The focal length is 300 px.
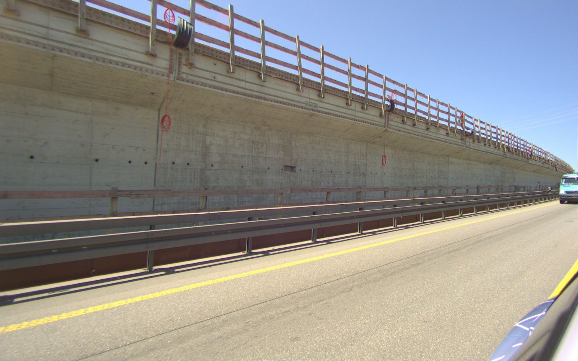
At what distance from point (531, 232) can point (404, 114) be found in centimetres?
771

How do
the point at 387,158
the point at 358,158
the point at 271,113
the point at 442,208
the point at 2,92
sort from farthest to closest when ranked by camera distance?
1. the point at 387,158
2. the point at 358,158
3. the point at 442,208
4. the point at 271,113
5. the point at 2,92

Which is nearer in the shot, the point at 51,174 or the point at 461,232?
the point at 51,174

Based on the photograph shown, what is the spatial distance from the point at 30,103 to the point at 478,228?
1252 cm

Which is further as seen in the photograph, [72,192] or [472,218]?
[472,218]

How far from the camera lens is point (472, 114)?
21260 mm

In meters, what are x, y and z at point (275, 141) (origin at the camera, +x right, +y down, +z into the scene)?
(-0.35, -1.25, 11.03)

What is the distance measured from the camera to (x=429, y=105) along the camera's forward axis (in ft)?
54.8

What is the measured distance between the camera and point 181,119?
28.7ft

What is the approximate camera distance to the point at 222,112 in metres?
9.33

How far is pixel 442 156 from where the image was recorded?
20360 millimetres

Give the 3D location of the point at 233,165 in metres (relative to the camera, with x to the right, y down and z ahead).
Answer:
(-1.70, -0.39, 9.89)

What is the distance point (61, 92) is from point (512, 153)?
34.3 meters

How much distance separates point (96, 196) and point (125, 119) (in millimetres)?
2517

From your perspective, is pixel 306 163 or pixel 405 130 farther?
pixel 405 130

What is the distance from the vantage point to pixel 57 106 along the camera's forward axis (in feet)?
22.7

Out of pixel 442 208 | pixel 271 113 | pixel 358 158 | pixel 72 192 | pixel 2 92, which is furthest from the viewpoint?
pixel 358 158

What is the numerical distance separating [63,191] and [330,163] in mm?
9553

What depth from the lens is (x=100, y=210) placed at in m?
7.42

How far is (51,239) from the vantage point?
22.2 feet

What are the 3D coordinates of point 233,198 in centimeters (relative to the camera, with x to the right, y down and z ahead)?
(-171, 68, 988)

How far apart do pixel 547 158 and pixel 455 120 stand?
31.8 meters

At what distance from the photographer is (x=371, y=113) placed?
1320cm
